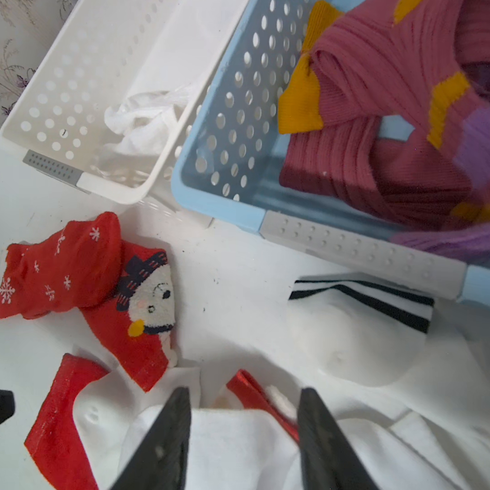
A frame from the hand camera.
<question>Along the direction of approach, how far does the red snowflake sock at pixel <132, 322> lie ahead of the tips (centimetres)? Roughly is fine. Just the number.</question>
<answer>10</answer>
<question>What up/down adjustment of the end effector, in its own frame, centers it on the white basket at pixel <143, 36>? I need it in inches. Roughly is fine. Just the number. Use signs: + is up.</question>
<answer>5</answer>
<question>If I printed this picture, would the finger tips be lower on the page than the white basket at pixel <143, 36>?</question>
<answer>yes</answer>
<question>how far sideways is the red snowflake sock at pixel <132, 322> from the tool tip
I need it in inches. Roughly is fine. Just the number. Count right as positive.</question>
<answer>-3</answer>
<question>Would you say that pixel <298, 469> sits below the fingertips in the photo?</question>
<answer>yes</answer>
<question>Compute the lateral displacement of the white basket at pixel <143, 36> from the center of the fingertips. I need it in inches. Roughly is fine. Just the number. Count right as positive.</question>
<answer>-5</answer>
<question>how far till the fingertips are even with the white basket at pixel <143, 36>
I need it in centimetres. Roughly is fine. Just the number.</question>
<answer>36</answer>
